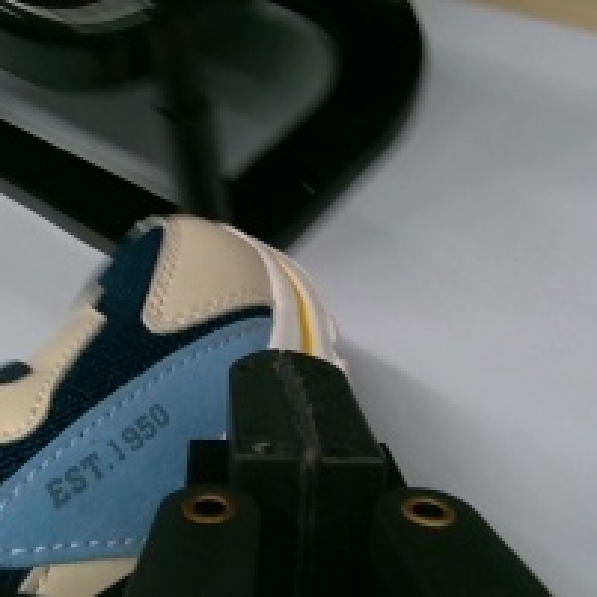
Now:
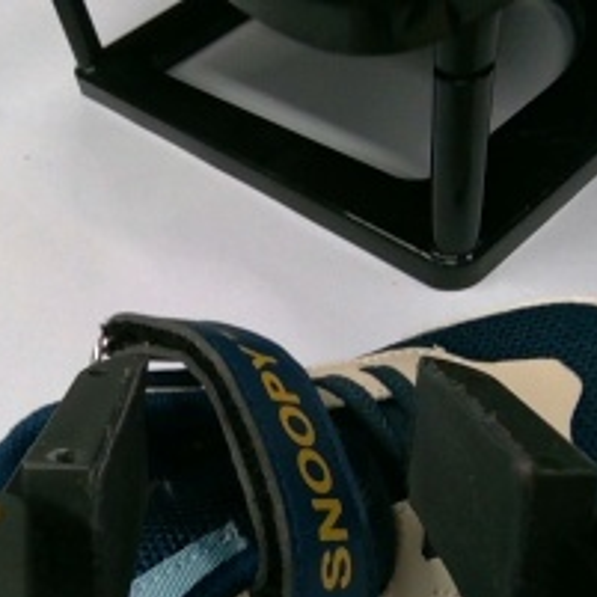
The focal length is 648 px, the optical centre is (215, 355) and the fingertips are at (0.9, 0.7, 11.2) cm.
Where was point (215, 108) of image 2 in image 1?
out of view
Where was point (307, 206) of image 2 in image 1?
[82, 230]
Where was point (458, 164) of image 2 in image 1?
[198, 197]
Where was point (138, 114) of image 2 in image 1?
out of view
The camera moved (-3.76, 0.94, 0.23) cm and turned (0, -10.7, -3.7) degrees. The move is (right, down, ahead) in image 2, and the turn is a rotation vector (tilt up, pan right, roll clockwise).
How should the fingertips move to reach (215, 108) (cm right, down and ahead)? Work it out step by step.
In image 1: out of view, so can't triangulate
Depth by eye ≈ 30.9 cm
Right of the camera = (x − centre x) × depth ÷ focal length = (215 − 215) × 30.9 ÷ 648 = 0.0 cm
Down from the camera = (y − centre y) × depth ÷ focal length = (108 − 355) × 30.9 ÷ 648 = -11.8 cm
From the fingertips = (right, down, depth) − fingertips = (0.0, -11.8, 30.9) − (0.9, 0.7, 11.2) = (-0.9, -12.5, 19.7) cm
Between the fingers? no
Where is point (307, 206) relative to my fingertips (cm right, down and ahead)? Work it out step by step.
In image 1: (82, 230)
Lens distortion: small
With the camera's turn undone = (82, 230) rotated by (0, 10.7, 3.7) degrees = (213, 228)
Disparity in x = 213 − 307 = -94 px
Pixels from centre = 213 − 215 = -2 px
Depth = (focal length × move right − pixels from centre × move ahead) ÷ disparity = (648 × (-3.76) − (-2) × 0.23) ÷ (-94) = (-2436.48 − (-0.46)) ÷ (-94) = -2436.02 ÷ (-94) = 25.9 cm
Right of the camera = (x − centre x) × depth ÷ focal length = (307 − 215) × 25.9 ÷ 648 = 3.7 cm
Down from the camera = (y − centre y) × depth ÷ focal length = (206 − 355) × 25.9 ÷ 648 = -6.0 cm
From the fingertips = (right, down, depth) − fingertips = (3.7, -6.0, 25.9) − (0.9, 0.7, 11.2) = (2.8, -6.7, 14.7) cm
Between the fingers? no
